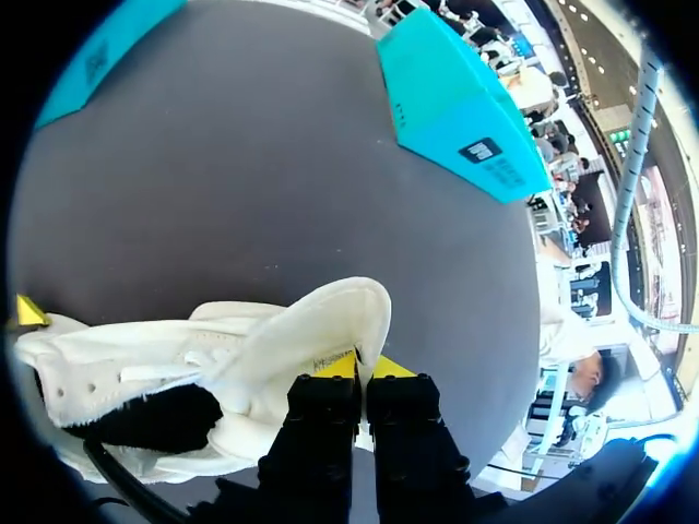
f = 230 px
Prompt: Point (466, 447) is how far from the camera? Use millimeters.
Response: In camera coordinates, point (466, 447) has a depth of 288 mm.

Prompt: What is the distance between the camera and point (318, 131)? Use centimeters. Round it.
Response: Point (318, 131) is at a depth of 20 cm.

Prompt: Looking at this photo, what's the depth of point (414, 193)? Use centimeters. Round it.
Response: Point (414, 193) lies at roughly 27 cm from the camera.

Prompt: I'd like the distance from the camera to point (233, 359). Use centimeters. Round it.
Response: Relative to the camera, point (233, 359) sits at a depth of 11 cm.

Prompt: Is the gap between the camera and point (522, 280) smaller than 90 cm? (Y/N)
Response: Y

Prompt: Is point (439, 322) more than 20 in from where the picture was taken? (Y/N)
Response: N

